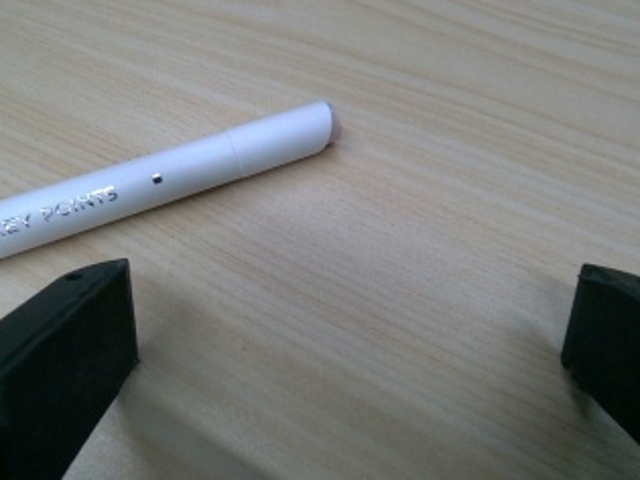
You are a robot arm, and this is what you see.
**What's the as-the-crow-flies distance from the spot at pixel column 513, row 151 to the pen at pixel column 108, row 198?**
10.7cm

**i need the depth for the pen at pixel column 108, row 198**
10.1cm

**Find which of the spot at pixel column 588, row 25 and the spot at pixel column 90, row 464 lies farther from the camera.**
the spot at pixel column 588, row 25

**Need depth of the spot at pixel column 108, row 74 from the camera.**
13.4cm

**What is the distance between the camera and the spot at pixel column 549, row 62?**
14.2cm

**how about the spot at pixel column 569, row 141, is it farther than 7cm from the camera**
yep

